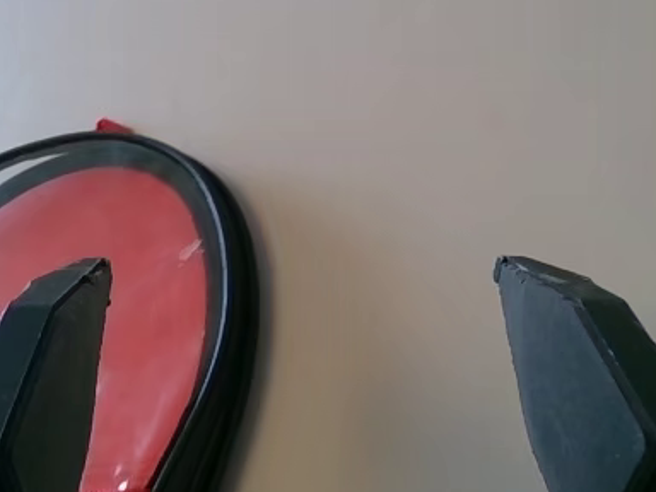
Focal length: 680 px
Q1. Ranking point x=491, y=294 and point x=614, y=345 by distance from the camera, which comes out farther? Reply in plain English.
A1. I think point x=491, y=294.

Q2. Which is more close to camera, point x=571, y=262 or point x=497, y=45? Reply in plain English.
A2. Pretty sure it's point x=571, y=262.

Q3. In this photo, does point x=265, y=38 lie less than 400 millimeters from the point the shot was taken from?
A3. Yes.

Q4. From where this photo was taken, how far away is point x=374, y=422? Reply in plain English.
A4. About 201 millimeters.

Q5. For this image, determine the depth of point x=655, y=65. Reply in plain English.
A5. It's roughly 245 millimeters from the lens.

Q6. What's the 3D distance point x=374, y=422 to point x=265, y=38? Reply in plain English.
A6. Looks like 199 millimeters.

Q7. What's the spatial distance between point x=497, y=45 and point x=491, y=294? Reply in plain English.
A7. About 112 millimeters apart.

Q8. How far do you reckon point x=614, y=345 is from point x=655, y=65? Reply in plain English.
A8. approx 185 millimeters

